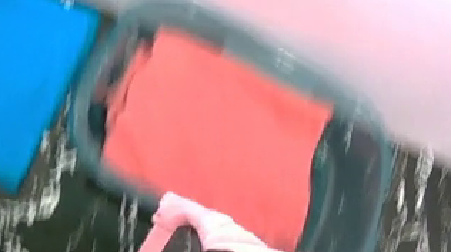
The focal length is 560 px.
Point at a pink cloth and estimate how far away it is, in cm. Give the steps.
Position in the image: (201, 128)
Endpoints: (116, 87), (310, 178)
Size in the image = sqrt((310 - 116)^2 + (178 - 87)^2) = 214 px
Physical size ≈ 25.8 cm
Depth = focal length * physical size / size in the image = 560 * 25.8 / 214 = 67.5 cm
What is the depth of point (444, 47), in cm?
61.5
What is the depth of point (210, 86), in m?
0.665
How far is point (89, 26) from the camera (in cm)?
62.6
